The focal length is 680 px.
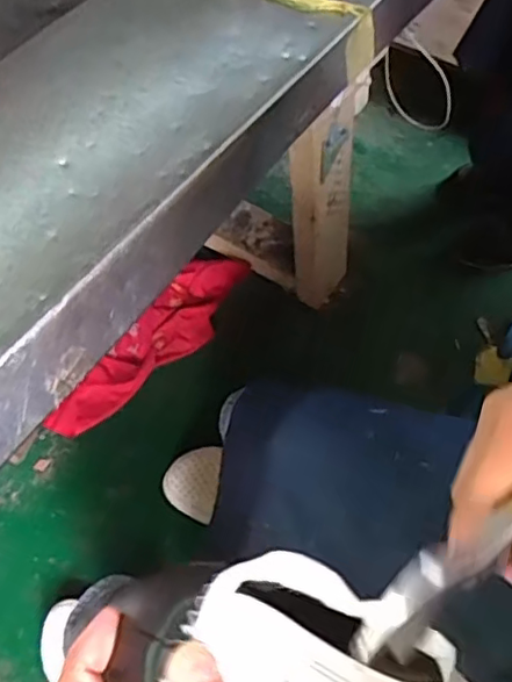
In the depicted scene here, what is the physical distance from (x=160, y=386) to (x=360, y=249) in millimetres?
433

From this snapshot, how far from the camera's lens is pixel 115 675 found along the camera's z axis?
0.287 meters

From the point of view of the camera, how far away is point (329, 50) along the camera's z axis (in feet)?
1.756

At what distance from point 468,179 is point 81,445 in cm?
80.2

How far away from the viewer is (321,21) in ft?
1.783

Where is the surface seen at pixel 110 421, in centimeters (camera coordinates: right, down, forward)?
(-23.7, 13.0, 113.3)

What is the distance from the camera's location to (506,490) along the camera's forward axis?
1.008 ft

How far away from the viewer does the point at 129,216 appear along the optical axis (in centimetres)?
45.5

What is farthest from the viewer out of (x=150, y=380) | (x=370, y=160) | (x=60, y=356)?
(x=370, y=160)

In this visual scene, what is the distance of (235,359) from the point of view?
1196 millimetres

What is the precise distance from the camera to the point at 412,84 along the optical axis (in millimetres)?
1038

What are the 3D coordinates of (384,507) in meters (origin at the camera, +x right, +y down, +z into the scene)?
(0.096, 0.123, 0.515)

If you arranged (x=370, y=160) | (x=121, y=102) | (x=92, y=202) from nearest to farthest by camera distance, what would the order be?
(x=92, y=202) < (x=121, y=102) < (x=370, y=160)

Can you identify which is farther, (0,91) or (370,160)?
(370,160)

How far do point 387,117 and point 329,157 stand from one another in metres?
0.673

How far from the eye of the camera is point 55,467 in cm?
112.0

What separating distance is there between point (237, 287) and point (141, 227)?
0.755 metres

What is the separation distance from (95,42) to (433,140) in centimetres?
102.7

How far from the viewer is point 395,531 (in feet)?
1.675

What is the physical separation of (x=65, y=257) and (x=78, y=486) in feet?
2.369

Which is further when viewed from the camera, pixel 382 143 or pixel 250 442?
pixel 382 143

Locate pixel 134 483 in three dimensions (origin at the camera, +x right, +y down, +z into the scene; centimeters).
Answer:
(-18.9, 22.0, 108.1)

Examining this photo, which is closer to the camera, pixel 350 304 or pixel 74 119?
pixel 74 119
